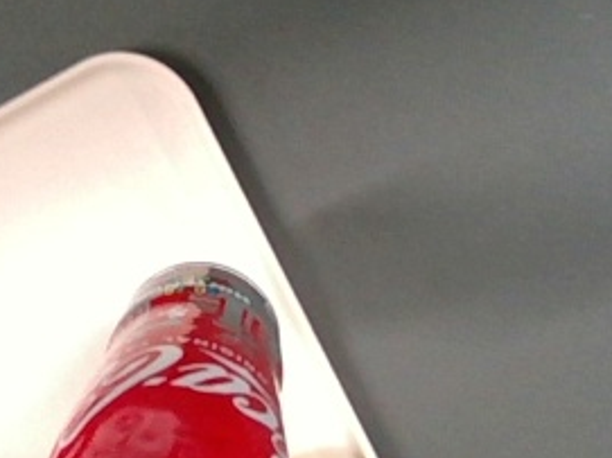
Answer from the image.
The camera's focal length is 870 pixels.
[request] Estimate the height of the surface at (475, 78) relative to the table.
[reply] It's 0.000 m up.
